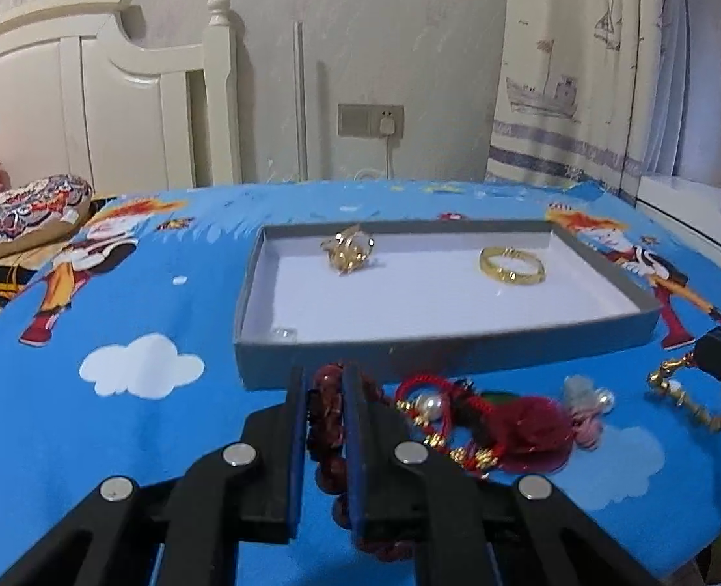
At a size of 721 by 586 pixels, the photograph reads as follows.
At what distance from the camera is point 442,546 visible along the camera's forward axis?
0.170 ft

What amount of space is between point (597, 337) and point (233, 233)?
0.354m

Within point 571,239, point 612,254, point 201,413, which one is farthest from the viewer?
point 612,254

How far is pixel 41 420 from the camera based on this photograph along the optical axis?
0.167 meters

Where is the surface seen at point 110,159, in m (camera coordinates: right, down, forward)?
(-0.686, -0.367, 0.908)

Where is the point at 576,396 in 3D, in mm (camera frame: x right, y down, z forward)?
(120, 57, 193)

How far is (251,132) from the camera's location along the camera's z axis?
969mm

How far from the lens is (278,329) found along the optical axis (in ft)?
0.848

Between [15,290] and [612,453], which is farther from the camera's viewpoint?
[15,290]

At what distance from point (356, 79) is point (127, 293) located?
867 millimetres

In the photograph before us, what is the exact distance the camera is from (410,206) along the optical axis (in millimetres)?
497

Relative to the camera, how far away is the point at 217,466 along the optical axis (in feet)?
0.220

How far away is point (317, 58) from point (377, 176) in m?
0.360

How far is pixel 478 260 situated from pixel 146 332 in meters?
0.283

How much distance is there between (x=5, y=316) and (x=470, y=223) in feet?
1.435

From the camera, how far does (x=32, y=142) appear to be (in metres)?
0.833

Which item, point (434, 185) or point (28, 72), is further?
point (28, 72)

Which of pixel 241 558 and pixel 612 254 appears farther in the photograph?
pixel 612 254

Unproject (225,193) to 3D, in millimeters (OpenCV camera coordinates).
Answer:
(-179, -133, 503)

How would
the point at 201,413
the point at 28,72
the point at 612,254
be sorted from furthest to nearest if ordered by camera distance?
the point at 28,72 > the point at 612,254 > the point at 201,413

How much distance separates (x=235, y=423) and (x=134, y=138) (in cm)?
100.6

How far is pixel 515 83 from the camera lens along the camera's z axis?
2.420 ft

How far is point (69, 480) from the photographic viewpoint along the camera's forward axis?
0.460 ft
